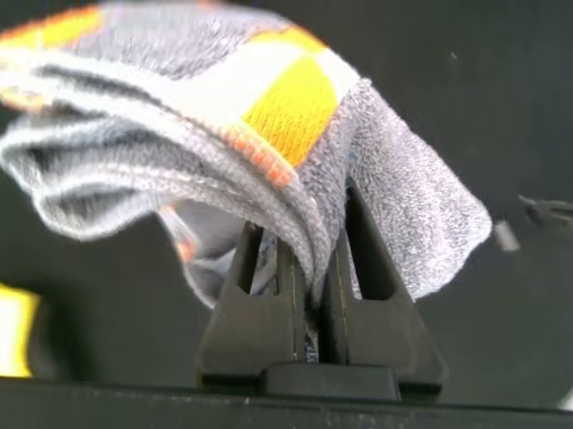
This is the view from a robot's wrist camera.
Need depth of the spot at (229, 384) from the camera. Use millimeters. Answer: 75 mm
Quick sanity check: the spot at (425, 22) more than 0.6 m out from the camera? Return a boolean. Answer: False
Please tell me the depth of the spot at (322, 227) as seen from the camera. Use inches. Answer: 4.0 in
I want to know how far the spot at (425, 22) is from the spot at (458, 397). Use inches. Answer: 13.1 in
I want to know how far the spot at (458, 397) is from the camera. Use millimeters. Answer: 340 mm
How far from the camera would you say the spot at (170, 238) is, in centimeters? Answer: 26.7 cm
